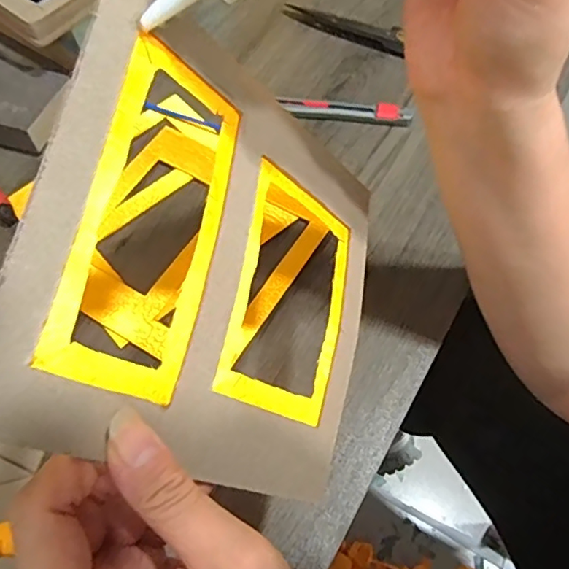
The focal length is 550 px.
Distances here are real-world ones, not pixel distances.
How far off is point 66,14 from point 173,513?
41.2 cm

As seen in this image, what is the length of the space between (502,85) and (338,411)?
0.508 feet

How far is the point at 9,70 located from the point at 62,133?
0.373 meters

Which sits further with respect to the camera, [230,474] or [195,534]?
[230,474]

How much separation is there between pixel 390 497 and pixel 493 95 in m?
0.911

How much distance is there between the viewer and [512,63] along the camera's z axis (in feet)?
0.669

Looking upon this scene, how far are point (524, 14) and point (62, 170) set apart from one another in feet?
0.516

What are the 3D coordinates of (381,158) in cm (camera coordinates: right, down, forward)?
(7.7, -9.8, 44.7)

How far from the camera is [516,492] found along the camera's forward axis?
0.467m

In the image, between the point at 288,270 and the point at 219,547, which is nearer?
the point at 219,547

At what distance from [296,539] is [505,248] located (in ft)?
0.655

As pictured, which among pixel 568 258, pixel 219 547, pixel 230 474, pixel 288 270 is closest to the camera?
pixel 219 547

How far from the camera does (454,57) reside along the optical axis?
22.0 cm

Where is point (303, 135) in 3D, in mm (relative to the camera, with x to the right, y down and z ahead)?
(9, -71, 272)

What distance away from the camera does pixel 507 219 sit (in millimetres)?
272

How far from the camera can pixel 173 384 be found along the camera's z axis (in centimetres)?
19.1

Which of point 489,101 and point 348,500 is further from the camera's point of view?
point 348,500

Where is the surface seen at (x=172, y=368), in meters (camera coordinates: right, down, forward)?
(-0.040, 0.030, 0.191)

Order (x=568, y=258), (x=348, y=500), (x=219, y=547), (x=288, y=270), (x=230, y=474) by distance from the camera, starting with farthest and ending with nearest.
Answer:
(x=288, y=270) → (x=348, y=500) → (x=568, y=258) → (x=230, y=474) → (x=219, y=547)

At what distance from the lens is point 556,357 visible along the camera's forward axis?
33.1 cm

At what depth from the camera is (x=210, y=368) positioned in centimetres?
20.4

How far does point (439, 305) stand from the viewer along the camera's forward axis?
0.387 m

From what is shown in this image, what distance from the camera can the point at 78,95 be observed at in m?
0.176
